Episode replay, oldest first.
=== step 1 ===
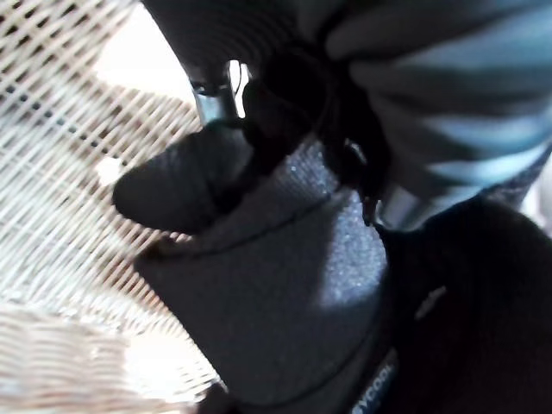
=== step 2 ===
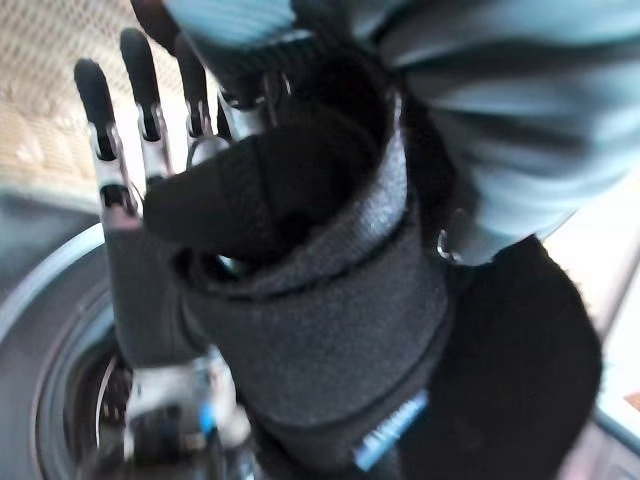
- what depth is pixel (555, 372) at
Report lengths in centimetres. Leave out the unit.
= 8.3
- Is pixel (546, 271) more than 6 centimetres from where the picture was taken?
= Yes
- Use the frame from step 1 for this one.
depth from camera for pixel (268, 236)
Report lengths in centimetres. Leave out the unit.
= 6.5
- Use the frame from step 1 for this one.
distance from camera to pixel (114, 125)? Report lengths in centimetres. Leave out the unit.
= 16.3
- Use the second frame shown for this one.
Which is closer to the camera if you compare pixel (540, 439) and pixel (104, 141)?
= pixel (540, 439)
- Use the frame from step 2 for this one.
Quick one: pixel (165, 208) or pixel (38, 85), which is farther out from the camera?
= pixel (38, 85)
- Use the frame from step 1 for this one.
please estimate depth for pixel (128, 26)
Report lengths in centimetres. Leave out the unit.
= 15.4
